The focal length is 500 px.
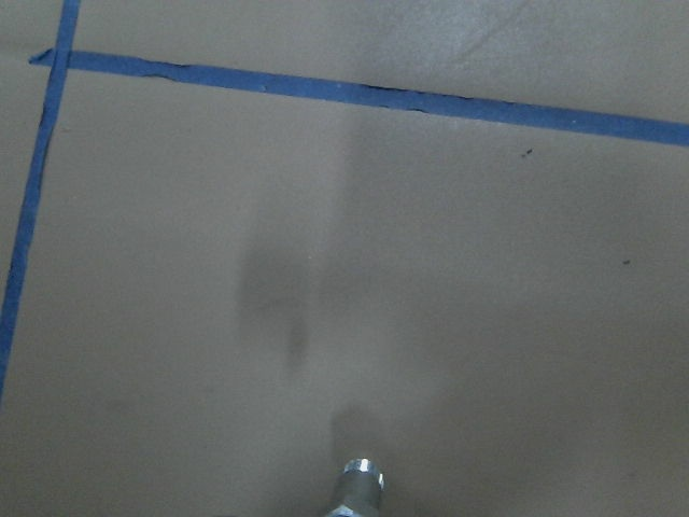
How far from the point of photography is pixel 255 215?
0.850 feet

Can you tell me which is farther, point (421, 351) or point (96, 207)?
point (96, 207)

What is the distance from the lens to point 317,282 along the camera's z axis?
0.831 ft

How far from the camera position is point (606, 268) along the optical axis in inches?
9.23

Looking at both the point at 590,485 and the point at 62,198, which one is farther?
the point at 62,198

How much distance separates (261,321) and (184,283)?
0.152 ft

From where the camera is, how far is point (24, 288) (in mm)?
277

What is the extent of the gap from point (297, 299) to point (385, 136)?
0.095 metres

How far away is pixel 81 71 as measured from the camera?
277 millimetres

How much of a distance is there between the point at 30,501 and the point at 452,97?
31.2 cm

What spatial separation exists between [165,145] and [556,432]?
24.5 cm

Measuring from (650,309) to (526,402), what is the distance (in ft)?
0.235

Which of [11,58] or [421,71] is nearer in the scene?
[421,71]

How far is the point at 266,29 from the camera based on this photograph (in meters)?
0.263

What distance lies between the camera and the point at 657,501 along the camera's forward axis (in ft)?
0.746

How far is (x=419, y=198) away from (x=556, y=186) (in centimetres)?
6.5

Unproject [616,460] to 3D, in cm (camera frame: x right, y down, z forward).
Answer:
(12.7, 9.5, 23.1)

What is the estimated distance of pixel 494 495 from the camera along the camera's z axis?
237 millimetres

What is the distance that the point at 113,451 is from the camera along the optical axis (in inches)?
10.44

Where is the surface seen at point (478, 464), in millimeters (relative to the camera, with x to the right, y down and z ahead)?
(64, 100, 239)

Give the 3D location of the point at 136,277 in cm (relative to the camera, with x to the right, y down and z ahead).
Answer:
(-11.2, 1.1, 26.7)
